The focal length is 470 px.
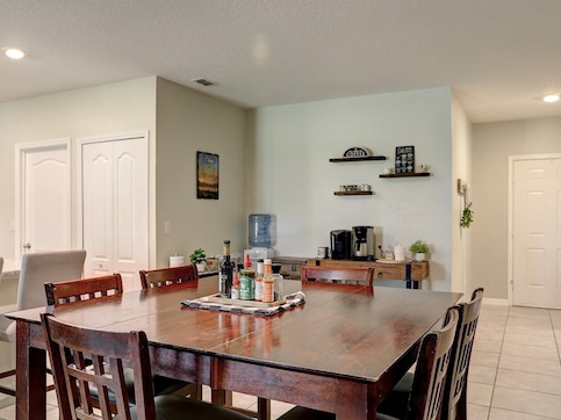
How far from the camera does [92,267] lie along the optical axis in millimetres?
4561

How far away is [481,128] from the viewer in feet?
22.0

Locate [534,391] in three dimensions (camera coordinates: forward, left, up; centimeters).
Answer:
(338, -178, -127)

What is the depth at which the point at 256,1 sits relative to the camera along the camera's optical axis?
9.08ft

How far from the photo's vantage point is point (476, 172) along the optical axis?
22.2 ft

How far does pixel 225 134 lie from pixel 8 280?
2.78 m

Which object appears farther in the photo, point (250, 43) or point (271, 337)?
point (250, 43)

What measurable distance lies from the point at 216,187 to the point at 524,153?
4.19 m

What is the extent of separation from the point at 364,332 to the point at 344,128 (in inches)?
151

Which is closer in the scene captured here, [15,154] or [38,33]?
[38,33]

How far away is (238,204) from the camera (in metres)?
5.46

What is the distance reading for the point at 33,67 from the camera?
12.9 ft

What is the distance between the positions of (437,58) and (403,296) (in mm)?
2321

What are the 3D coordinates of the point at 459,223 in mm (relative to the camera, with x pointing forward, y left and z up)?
(5299, -1957, -149)

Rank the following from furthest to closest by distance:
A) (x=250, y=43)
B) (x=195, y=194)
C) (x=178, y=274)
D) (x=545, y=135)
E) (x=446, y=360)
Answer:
(x=545, y=135), (x=195, y=194), (x=250, y=43), (x=178, y=274), (x=446, y=360)

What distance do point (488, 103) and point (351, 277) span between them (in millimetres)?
3671

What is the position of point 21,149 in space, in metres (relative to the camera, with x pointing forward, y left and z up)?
(5.01, 2.79, 0.66)

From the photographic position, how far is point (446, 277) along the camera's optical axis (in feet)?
15.4

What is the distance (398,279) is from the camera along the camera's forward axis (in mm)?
4377

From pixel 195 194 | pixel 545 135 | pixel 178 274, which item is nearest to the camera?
pixel 178 274

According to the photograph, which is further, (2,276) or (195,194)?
(195,194)

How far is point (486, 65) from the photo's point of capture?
4.05 meters

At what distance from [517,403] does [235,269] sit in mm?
2250
